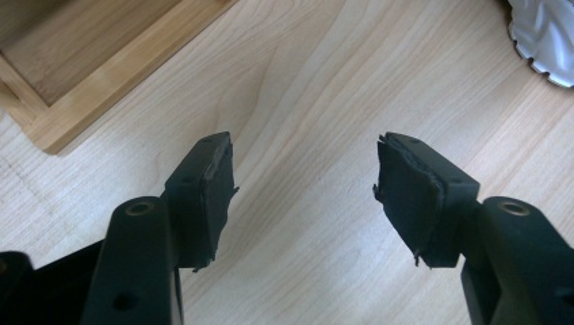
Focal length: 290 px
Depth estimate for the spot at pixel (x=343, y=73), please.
Along the camera's viewing axis, the spot at pixel (x=343, y=73) is 20.4 centimetres out.

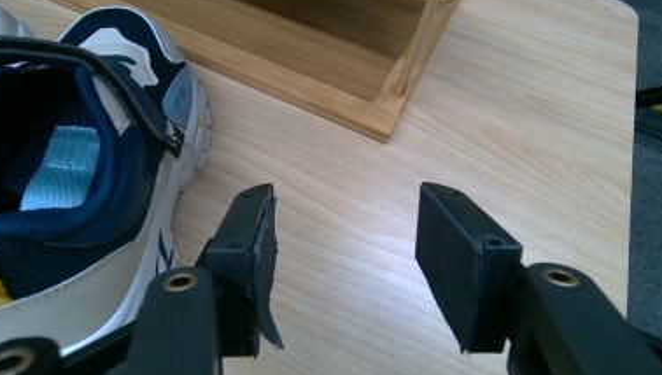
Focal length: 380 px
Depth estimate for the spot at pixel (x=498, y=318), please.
Along the camera's viewing axis, the spot at pixel (x=498, y=318) is 7.7 centimetres out.

